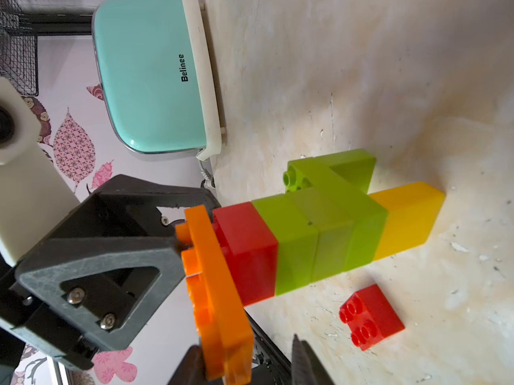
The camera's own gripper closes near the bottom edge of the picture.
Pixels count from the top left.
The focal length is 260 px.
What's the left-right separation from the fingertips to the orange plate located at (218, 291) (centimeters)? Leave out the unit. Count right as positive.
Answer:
-1.0
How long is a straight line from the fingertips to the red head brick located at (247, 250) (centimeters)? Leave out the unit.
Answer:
3.6
